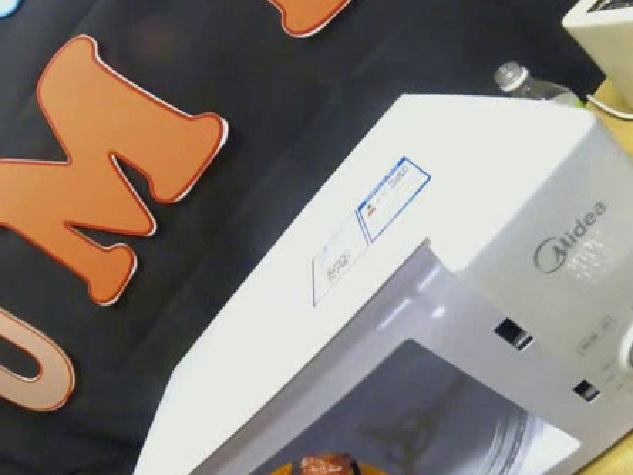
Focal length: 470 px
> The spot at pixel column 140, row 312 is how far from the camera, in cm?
66.2cm
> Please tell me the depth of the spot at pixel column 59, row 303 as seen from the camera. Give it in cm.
63.5cm
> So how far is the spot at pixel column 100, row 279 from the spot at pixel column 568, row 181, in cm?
64.8cm
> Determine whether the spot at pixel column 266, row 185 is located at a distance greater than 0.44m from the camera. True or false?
true
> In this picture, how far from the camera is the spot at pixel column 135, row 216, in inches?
23.7in
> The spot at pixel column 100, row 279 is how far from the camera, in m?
0.626m
